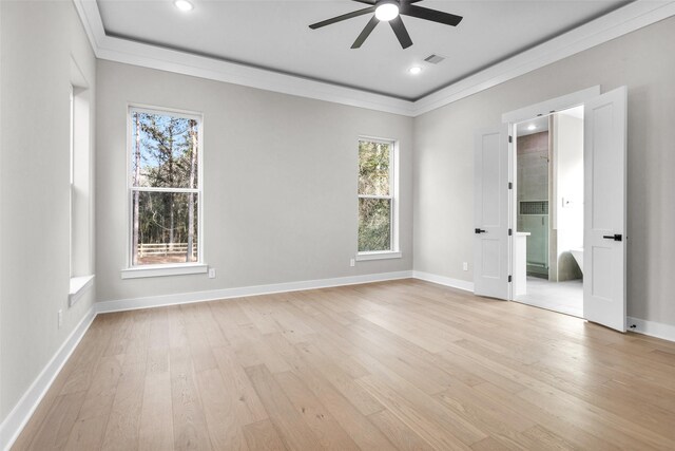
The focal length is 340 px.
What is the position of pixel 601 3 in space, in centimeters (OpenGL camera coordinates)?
(247, 207, -314)

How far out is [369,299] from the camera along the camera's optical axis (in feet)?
14.3

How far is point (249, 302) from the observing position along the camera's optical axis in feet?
13.7

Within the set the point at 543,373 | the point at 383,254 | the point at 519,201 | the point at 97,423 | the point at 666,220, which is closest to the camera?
the point at 97,423

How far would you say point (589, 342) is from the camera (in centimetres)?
286

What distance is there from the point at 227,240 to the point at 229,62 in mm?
2261

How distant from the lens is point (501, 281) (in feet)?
14.2

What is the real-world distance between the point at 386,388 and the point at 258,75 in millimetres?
4082

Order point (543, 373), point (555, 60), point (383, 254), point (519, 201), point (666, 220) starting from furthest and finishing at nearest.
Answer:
point (519, 201)
point (383, 254)
point (555, 60)
point (666, 220)
point (543, 373)

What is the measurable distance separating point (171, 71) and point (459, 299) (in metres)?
4.56

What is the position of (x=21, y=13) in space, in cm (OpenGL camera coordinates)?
(-169, 113, -180)

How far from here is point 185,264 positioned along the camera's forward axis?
4145 mm

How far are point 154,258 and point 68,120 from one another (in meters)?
1.82

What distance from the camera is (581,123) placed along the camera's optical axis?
5.95m

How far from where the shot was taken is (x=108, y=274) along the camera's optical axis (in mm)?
3729

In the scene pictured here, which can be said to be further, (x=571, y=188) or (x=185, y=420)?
(x=571, y=188)

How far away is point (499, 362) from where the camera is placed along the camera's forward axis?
2467 millimetres

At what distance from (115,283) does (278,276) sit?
1.92m

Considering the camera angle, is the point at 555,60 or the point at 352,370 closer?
the point at 352,370

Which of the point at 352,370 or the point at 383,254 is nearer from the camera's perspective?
the point at 352,370

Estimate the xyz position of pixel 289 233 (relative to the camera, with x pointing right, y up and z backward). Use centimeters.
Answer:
(-68, -12, -478)

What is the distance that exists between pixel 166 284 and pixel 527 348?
3.84m

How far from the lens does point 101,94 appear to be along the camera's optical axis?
3.69 meters
